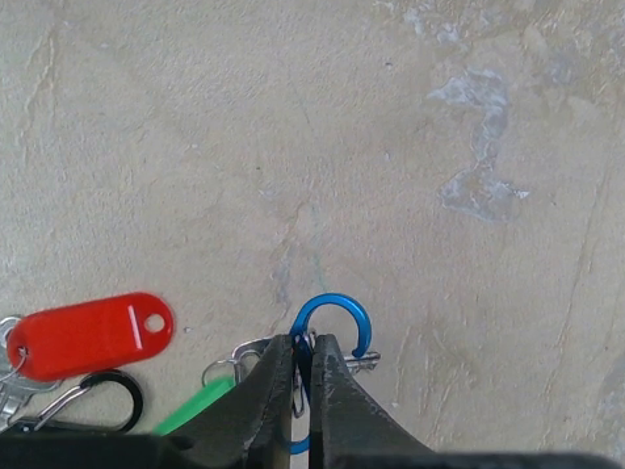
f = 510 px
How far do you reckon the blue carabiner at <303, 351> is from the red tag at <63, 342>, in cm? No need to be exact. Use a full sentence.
The blue carabiner at <303, 351> and the red tag at <63, 342> are 8 cm apart.

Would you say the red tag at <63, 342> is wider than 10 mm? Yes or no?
yes

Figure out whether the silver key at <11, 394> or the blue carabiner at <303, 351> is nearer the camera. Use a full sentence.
Between the blue carabiner at <303, 351> and the silver key at <11, 394>, the one that comes first in depth is the blue carabiner.

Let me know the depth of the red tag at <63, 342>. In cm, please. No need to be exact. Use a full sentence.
From where the picture was taken, the red tag at <63, 342> is about 16 cm away.

